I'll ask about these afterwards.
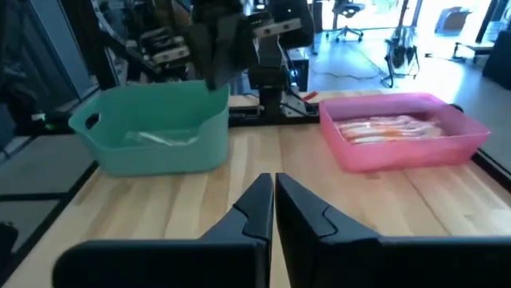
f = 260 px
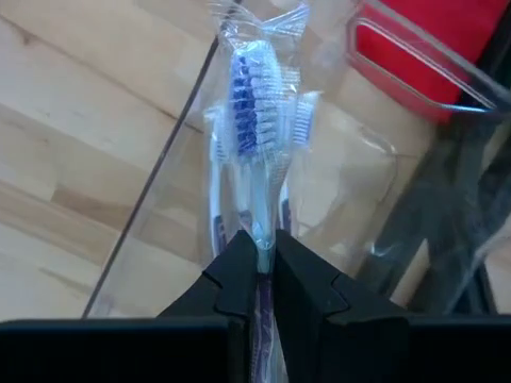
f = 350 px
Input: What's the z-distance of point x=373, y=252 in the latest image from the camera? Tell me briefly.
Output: 26.6 centimeters, roughly.
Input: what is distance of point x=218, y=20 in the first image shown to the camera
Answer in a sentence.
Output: The camera is 26.1 centimeters from point x=218, y=20 in the first image shown.
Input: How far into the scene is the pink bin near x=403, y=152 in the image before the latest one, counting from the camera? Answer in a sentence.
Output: Its depth is about 44.8 centimeters.
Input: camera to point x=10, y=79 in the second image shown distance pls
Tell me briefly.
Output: About 19.5 centimeters.
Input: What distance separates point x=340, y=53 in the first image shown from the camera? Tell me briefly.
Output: Roughly 386.0 centimeters.
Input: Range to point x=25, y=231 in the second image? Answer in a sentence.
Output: The depth is 21.3 centimeters.
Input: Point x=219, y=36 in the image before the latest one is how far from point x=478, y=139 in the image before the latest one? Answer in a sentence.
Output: The distance is about 46.3 centimeters.
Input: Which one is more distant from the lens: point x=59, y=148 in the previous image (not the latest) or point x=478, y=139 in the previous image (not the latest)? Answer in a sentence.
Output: Point x=59, y=148 in the previous image (not the latest) is further.
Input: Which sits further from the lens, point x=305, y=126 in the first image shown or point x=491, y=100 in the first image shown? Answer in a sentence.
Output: I'd go with point x=491, y=100 in the first image shown.
